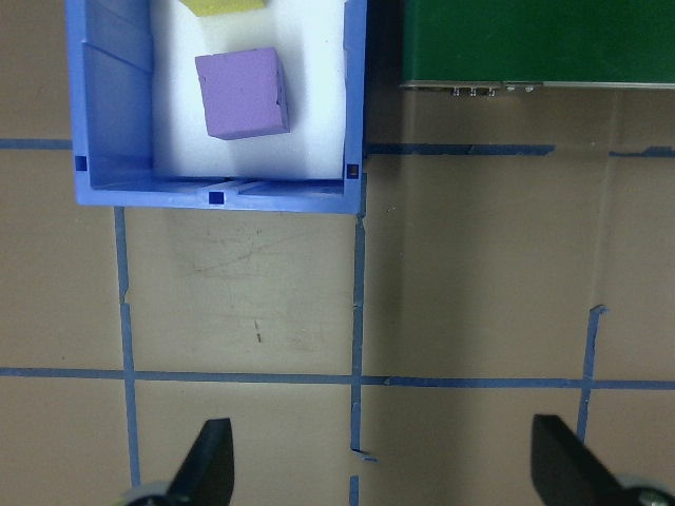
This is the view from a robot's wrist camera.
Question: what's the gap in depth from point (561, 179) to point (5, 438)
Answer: 7.3 centimetres

